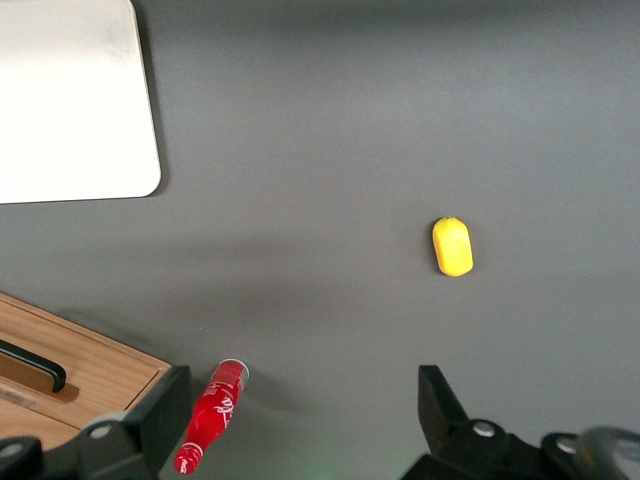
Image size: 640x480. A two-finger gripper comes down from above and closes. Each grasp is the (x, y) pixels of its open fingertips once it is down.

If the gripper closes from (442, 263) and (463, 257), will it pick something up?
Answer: No

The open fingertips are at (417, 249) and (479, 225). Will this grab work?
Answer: Yes

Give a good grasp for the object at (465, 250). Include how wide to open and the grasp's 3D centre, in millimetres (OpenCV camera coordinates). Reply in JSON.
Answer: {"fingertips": [[426, 249], [472, 240]], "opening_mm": 62, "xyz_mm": [170, 6, 525]}

